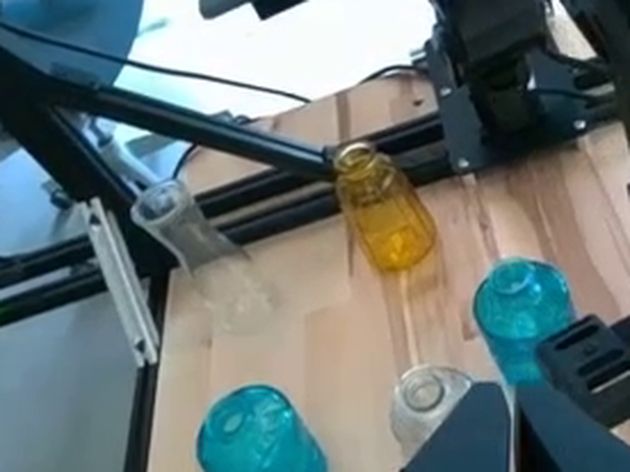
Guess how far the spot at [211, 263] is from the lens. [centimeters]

approx. 63.9 cm

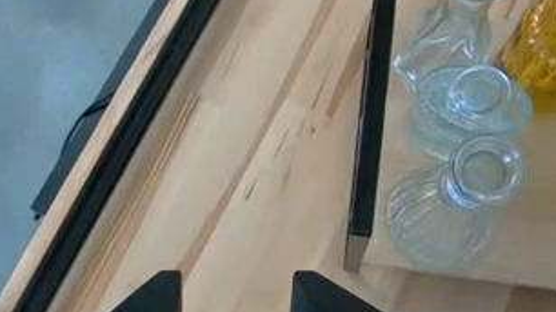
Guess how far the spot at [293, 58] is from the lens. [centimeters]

approx. 52.9 cm

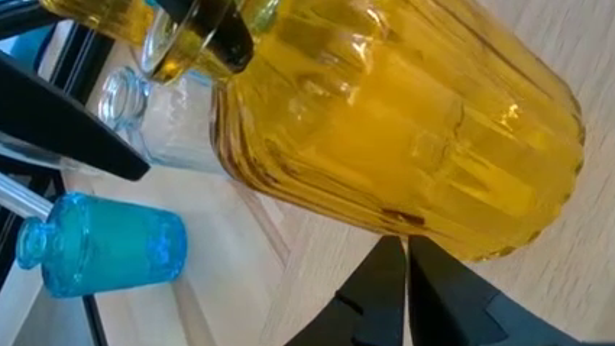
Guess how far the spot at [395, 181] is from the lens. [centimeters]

approx. 9.7 cm

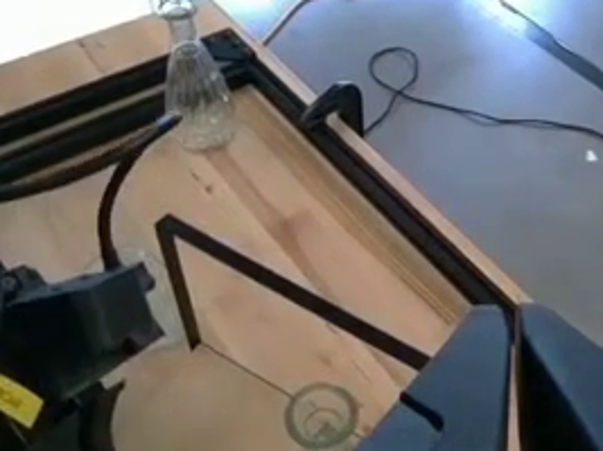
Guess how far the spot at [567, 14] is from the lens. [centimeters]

approx. 239.0 cm

